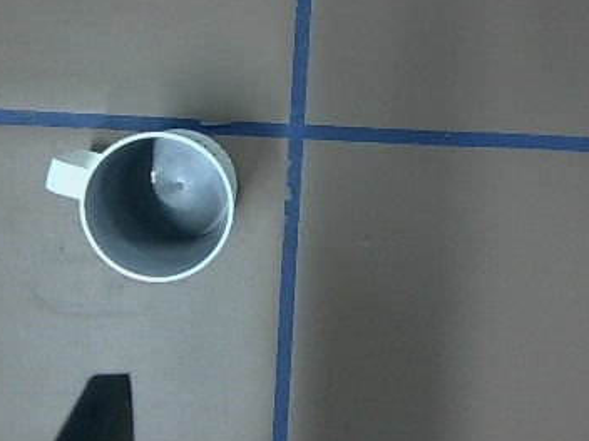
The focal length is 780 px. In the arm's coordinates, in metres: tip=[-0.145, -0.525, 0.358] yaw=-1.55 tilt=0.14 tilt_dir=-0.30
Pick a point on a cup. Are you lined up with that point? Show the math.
Cup: at (154, 196)
Where the gripper would land: (302, 211)
Offset right in the picture ~ -0.099 m
Offset up in the picture ~ 0.013 m
Picture right, in the arm's axes = (cos(yaw), sin(yaw)) = (cos(-1.55), sin(-1.55)) = (0.021, -1.000)
Picture up, in the arm's axes = (-sin(yaw), cos(yaw)) = (1.000, 0.021)
Move = offset right * picture right + offset up * picture up = -0.099 * (0.021, -1.000) + 0.013 * (1.000, 0.021) = (0.011, 0.099) m
Target = tip + move = (-0.145, -0.525) + (0.011, 0.099) = (-0.134, -0.426) m
Length of the move = sqrt(0.011**2 + 0.099**2) = 0.100 m
Lined up (within 0.02 m)? 0.100 >= 0.02, so no
